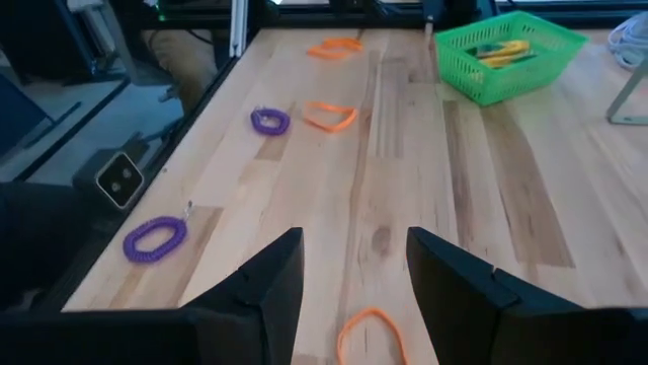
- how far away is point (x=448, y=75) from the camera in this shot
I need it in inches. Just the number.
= 17.3
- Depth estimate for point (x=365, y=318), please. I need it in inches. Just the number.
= 9.5
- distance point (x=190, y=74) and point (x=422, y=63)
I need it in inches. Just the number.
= 35.1
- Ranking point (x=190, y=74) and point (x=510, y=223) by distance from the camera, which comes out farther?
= point (x=190, y=74)
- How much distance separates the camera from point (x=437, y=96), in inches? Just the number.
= 16.9
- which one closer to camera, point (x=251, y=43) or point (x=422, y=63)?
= point (x=422, y=63)
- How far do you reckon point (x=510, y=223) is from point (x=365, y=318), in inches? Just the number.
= 6.2
